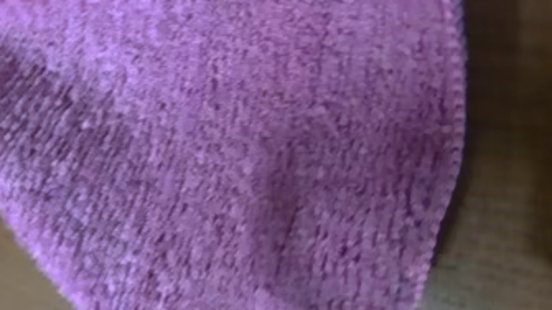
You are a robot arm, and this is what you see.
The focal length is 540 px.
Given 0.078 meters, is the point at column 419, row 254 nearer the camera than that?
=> No.
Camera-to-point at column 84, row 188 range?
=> 0.142 meters.
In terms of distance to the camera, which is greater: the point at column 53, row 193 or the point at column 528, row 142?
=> The point at column 53, row 193.
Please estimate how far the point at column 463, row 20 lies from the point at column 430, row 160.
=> 0.031 meters.
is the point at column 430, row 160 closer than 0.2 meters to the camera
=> Yes.
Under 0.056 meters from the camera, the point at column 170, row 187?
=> No.
